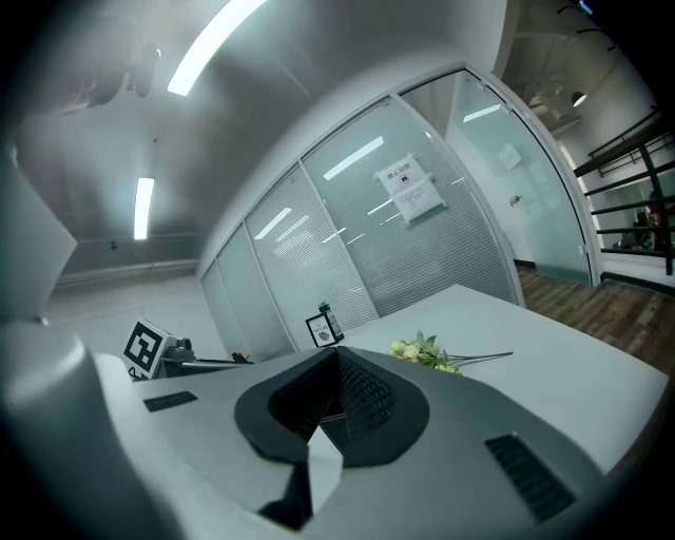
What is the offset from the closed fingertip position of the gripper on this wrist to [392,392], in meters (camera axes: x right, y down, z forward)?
(0.030, 0.000, -0.051)

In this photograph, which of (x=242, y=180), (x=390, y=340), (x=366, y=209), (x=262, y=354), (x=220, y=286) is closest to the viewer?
(x=390, y=340)

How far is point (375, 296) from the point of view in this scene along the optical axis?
4.239 feet

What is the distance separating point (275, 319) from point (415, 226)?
5.957 ft

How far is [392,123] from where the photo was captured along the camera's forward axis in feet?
3.441

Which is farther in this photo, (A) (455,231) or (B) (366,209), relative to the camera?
(B) (366,209)

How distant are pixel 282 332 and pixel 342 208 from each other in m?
1.597

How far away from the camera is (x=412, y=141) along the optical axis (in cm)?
101.1

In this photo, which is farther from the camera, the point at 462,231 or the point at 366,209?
the point at 366,209

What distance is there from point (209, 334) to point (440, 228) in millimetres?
4142

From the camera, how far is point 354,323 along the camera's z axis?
4.550 ft

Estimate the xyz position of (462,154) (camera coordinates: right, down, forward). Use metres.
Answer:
(1.014, -0.928, 0.929)

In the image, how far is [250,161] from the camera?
5.917 feet

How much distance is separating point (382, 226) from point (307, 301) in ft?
3.364

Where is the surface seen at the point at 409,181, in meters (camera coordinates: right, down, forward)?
(0.551, -0.662, 1.070)

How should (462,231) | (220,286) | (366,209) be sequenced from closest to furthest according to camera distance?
(462,231) → (366,209) → (220,286)

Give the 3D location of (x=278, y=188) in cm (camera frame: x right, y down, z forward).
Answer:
(-67.2, -91.9, 165.0)

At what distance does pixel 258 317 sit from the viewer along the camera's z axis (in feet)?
6.621

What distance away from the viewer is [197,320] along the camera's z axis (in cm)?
260.7

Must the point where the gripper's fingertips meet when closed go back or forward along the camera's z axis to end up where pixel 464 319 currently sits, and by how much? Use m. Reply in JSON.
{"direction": "forward", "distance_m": 0.358}

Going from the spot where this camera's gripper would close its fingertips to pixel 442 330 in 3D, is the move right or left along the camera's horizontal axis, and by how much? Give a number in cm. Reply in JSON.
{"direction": "right", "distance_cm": 37.8}

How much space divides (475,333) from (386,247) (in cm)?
92.3

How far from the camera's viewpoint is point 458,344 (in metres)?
0.371

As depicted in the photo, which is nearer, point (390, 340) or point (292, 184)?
point (390, 340)

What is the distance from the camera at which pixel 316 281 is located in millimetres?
1528

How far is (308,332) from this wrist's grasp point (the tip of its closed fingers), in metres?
1.703

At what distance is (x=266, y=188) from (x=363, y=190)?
47.29 inches
